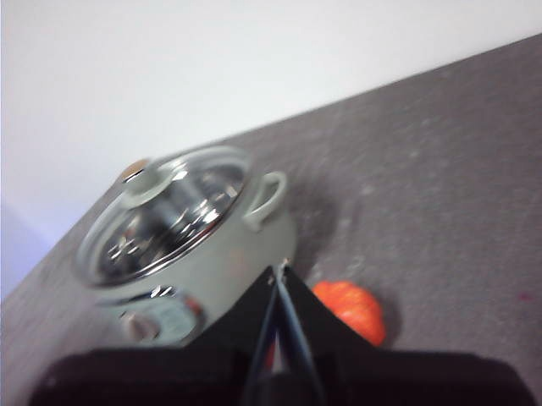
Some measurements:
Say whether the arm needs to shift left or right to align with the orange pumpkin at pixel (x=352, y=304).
right
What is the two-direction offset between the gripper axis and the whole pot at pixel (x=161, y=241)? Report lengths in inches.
left: 5.4; down: 5.4
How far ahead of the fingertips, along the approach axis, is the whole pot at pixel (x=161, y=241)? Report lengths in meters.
0.293
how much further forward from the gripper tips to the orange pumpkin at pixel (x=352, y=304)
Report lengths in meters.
0.160
